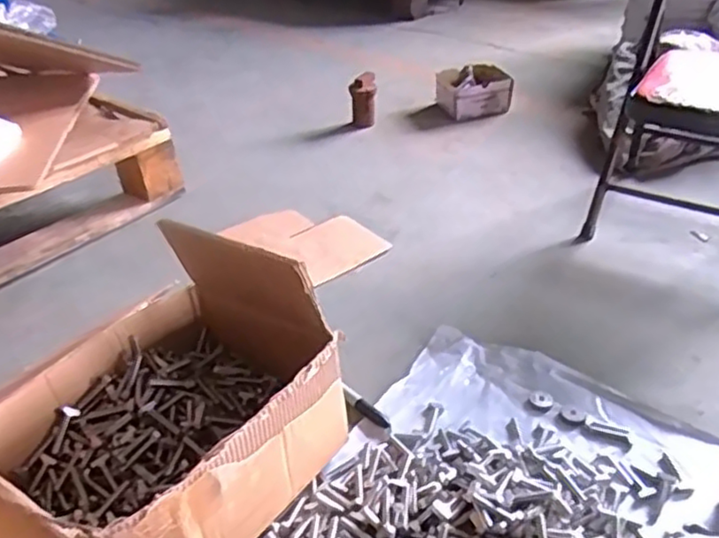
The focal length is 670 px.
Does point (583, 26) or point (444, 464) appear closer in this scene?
point (444, 464)

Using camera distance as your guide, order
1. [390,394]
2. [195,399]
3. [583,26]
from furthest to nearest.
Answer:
[583,26] → [390,394] → [195,399]

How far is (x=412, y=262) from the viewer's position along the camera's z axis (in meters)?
1.213

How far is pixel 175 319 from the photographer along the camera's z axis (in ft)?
2.902

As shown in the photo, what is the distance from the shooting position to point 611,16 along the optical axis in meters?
2.363

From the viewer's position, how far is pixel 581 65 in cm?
200.0

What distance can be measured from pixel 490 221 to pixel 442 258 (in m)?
0.167

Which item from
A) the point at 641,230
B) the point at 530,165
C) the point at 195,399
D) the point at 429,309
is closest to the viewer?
the point at 195,399

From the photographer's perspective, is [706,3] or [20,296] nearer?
[20,296]

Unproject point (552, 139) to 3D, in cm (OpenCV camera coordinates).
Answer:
(46.7, -31.5, 162.7)

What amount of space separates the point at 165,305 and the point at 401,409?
1.127 feet

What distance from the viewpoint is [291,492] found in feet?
2.509

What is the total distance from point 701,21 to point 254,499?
1701 millimetres

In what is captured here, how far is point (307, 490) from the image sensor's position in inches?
31.38

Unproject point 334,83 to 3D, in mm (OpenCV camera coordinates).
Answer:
(-73, -539, 1950)

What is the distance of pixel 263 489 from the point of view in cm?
71.4

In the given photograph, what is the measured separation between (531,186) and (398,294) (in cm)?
48.2

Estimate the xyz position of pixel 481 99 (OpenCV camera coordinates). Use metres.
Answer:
(0.313, -0.436, 1.726)

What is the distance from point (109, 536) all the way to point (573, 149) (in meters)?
1.348

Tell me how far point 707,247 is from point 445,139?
66.3 centimetres

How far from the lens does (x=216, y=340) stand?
36.18 inches

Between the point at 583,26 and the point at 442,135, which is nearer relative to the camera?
the point at 442,135

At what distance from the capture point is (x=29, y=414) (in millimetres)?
761
